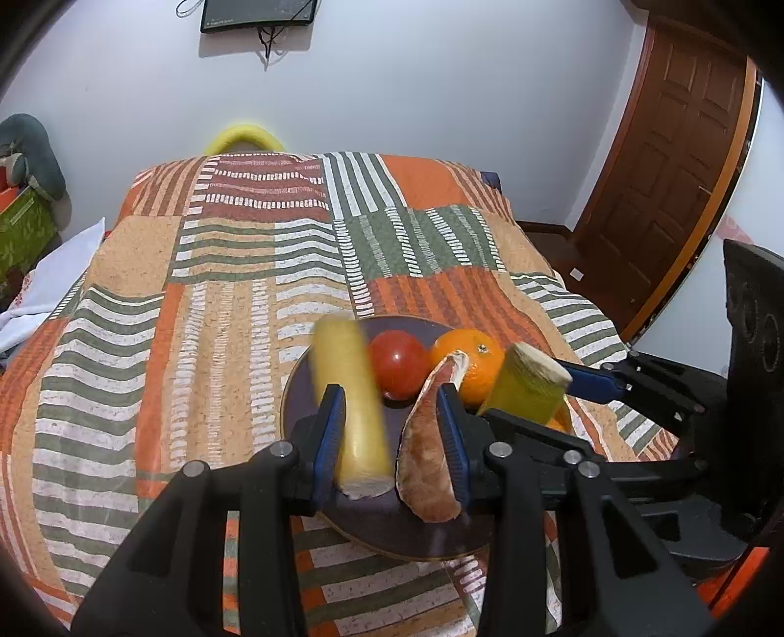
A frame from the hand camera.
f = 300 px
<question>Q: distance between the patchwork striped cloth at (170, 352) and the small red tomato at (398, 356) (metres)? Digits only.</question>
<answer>0.181</answer>
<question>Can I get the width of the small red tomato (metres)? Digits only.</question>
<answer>0.038</answer>
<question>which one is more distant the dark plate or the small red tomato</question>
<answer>small red tomato</answer>
